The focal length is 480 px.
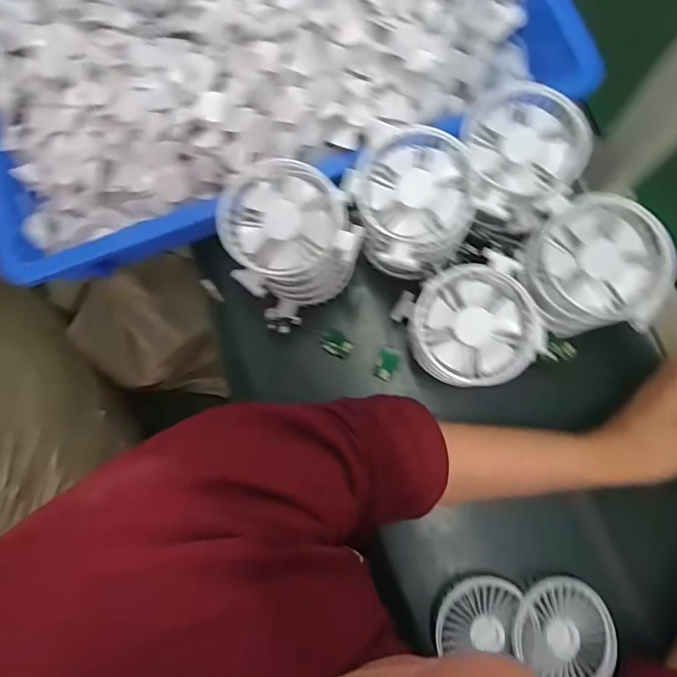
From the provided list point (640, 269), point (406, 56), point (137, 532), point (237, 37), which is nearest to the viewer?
point (137, 532)

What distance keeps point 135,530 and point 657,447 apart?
38.4cm

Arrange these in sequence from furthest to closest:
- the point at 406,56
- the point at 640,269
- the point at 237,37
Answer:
the point at 237,37 → the point at 406,56 → the point at 640,269

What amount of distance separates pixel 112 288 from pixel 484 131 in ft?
2.579

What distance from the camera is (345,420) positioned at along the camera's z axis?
36.9cm

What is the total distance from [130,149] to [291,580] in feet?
1.275

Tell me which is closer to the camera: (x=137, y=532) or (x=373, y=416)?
(x=137, y=532)

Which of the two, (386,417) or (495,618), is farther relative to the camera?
(495,618)

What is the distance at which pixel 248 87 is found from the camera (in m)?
0.432

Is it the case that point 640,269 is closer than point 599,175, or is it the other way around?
point 640,269

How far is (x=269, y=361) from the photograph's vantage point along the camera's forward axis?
0.476 metres

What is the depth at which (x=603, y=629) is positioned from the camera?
0.420 metres

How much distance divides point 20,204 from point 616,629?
2.143 feet

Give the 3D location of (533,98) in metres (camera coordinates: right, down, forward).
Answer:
(0.157, -0.194, 0.384)

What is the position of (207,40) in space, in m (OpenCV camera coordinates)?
(-0.127, -0.291, 0.462)

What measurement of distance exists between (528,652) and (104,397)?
90.8 cm

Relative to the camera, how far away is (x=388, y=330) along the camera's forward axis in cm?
48.7

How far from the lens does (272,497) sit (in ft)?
0.816

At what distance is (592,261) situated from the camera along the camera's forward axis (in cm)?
36.7

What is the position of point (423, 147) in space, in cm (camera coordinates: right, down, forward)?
(6.8, -15.3, 38.1)

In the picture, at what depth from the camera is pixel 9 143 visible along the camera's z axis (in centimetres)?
44.8

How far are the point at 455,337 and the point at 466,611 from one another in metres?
0.237

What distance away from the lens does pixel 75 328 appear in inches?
37.85
